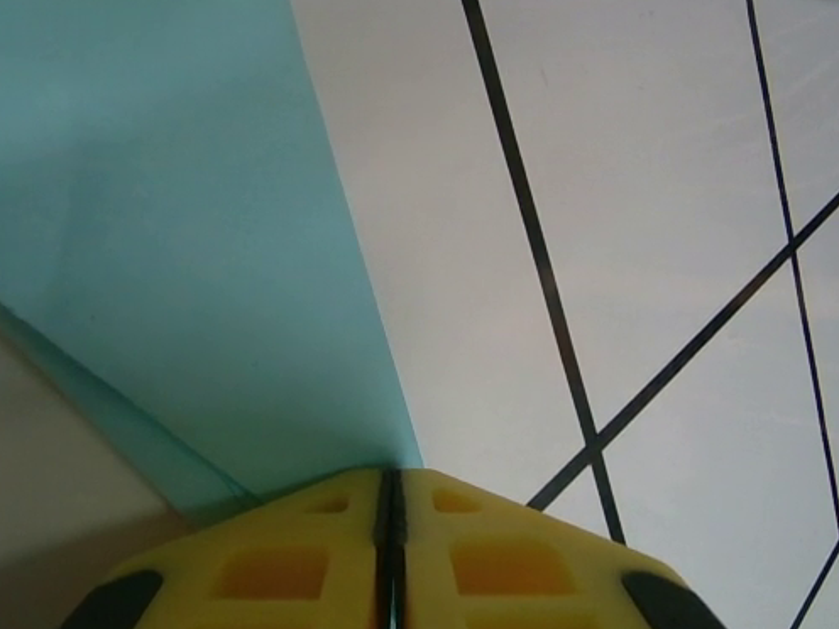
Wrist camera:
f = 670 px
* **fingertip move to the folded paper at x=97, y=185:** Left by 3.2cm, then up by 4.7cm, then back by 0.2cm
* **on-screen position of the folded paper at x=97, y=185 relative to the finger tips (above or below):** Above
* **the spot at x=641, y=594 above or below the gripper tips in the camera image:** Below
